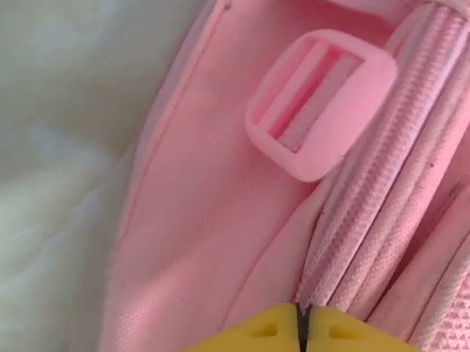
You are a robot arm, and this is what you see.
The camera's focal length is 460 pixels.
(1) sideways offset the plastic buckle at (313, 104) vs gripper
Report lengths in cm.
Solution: Around 0.2 cm right.
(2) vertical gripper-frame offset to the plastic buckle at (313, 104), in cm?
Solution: Jog 3.9 cm up.
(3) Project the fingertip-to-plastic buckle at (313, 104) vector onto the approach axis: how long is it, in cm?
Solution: Estimated 2.8 cm.
